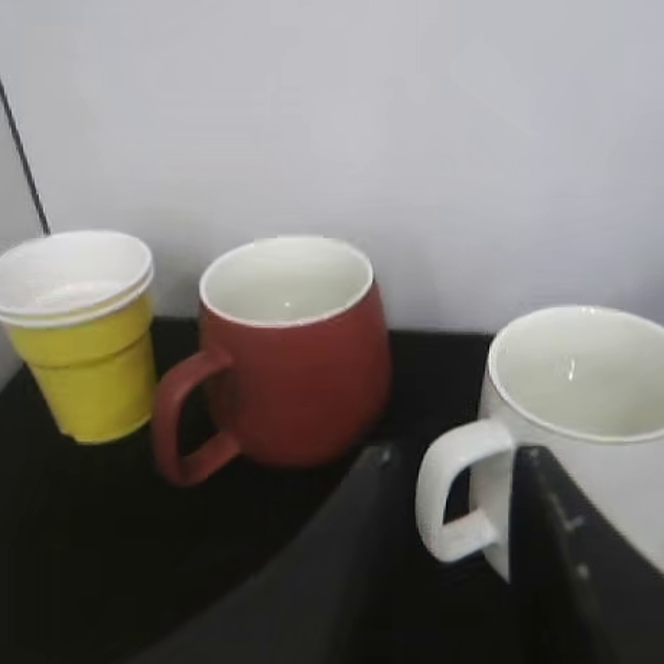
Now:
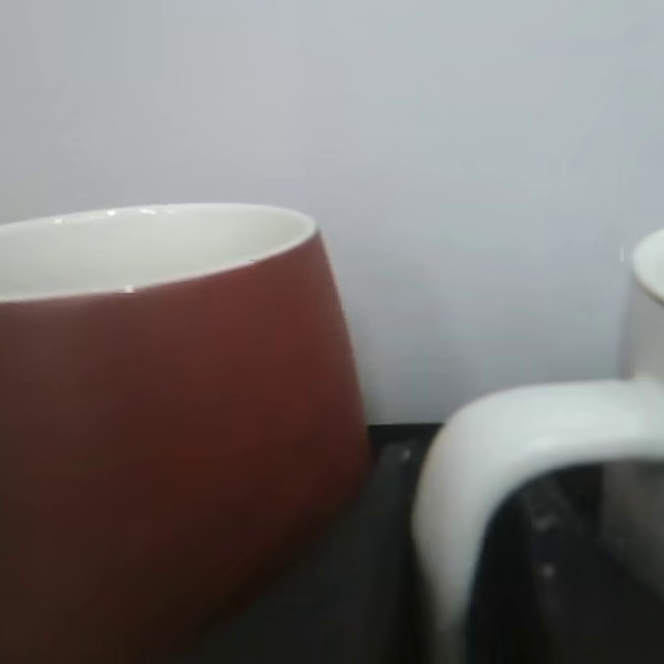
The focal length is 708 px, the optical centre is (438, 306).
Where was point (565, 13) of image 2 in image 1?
[509, 125]
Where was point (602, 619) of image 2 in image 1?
on the gripper
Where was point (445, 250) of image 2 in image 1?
[433, 240]
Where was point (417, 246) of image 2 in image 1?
[418, 237]
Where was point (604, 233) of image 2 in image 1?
[525, 239]
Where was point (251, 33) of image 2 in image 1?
[328, 120]
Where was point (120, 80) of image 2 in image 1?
[250, 137]
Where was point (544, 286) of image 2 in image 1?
[490, 263]
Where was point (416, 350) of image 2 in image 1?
[414, 290]
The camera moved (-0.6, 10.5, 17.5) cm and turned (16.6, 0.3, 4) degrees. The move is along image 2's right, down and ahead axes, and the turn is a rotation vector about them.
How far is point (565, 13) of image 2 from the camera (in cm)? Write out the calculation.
In image 1: (509, 125)
Lens distortion: small
With the camera's turn undone = (509, 125) rotated by (-16.6, -0.3, -4) degrees = (498, 330)
Shift in y = 330 - 13 = 317 px
Pixels from centre = 330 - 306 = 24 px
Depth = (focal length × move down - pixels from centre × move ahead) / shift = (708 × 10.5 - 24 × 17.5) / 317 = (7434 - 420) / 317 = 7014 / 317 = 22.1 cm
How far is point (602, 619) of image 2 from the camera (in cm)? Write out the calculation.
In image 1: it moves with the camera, so can't triangulate
Depth by eye ≈ 7.0 cm
